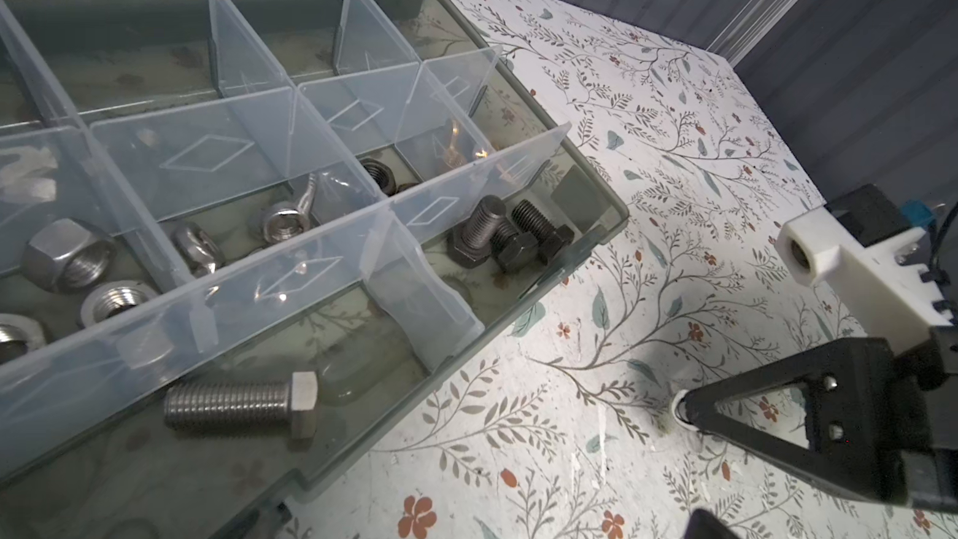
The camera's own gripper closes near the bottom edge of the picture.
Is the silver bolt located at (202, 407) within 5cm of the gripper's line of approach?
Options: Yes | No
No
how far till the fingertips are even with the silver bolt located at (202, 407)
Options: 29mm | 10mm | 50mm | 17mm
50mm
